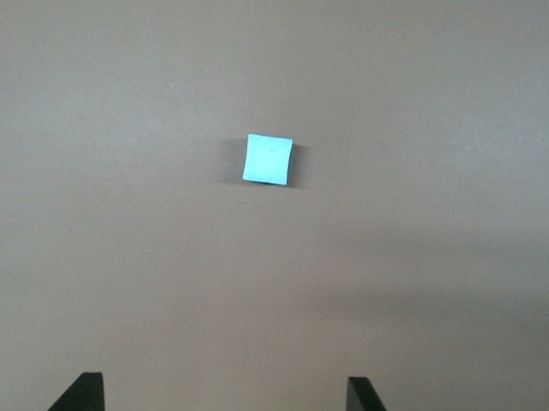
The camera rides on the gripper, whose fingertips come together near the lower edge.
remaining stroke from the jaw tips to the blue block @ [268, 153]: 40.8 cm
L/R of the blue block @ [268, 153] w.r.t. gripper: right
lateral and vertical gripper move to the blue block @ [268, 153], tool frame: right: 3.2 cm, up: 14.9 cm
